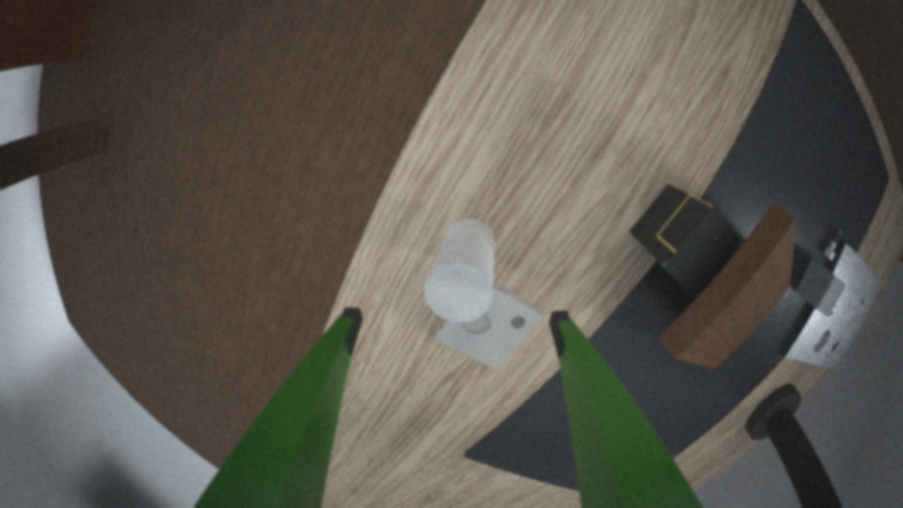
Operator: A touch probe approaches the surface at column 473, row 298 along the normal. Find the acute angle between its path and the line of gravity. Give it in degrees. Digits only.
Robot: 0
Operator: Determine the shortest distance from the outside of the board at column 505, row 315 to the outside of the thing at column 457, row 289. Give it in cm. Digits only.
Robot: 0.6
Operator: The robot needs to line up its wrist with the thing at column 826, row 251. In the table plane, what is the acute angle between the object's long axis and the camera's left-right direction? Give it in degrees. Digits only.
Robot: 73
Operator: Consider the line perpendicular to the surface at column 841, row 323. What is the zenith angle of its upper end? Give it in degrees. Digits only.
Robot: 0
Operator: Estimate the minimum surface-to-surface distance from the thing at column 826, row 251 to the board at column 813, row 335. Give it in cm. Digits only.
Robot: 1.6
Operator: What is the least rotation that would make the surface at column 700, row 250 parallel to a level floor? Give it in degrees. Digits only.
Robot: 0
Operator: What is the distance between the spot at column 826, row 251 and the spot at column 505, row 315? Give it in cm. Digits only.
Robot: 32.7
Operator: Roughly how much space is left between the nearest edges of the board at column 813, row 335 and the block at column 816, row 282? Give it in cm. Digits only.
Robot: 0.6
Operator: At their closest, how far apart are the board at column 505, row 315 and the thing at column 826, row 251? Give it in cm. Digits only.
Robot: 29.8
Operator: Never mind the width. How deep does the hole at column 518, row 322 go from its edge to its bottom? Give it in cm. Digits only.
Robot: 0.8
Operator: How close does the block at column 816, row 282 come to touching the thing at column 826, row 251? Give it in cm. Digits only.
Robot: 1.1
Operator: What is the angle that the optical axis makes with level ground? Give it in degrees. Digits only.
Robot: 65
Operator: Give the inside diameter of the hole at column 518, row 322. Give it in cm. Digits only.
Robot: 1.1
